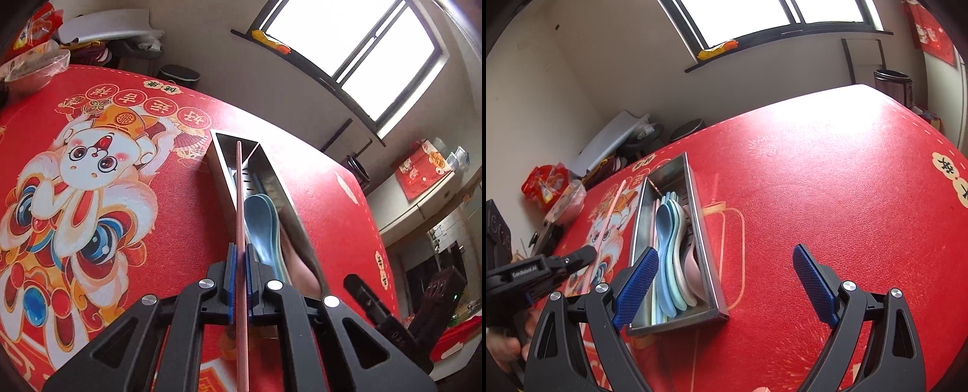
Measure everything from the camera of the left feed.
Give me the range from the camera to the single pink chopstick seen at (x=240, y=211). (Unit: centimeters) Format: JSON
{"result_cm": 14.7}
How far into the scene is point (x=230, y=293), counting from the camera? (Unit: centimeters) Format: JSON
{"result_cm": 7.4}
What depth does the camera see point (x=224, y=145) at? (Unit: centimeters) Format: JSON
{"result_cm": 28.8}
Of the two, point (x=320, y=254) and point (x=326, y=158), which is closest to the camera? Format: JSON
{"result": "point (x=320, y=254)"}
